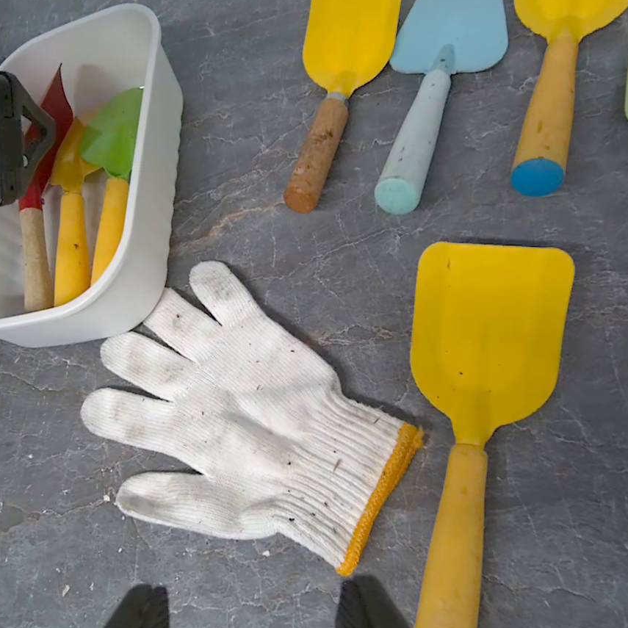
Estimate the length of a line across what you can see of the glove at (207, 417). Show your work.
Real size ≈ 20.6 cm
Edge pixels: (114, 337), (362, 549)
Size in pixels = √((362 − 114)² + (549 − 337)²) = 326 px
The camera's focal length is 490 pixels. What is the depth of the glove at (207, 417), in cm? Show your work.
Depth = focal length × real size / size in pixels = 490 × 20.6 / 326 = 31.0 cm
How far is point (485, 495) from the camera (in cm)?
24.6
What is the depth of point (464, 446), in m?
0.245
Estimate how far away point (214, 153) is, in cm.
38.7
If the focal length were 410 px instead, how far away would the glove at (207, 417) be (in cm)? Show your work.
Depth = focal length × real size / size in pixels = 410 × 20.6 / 326 = 25.9 cm
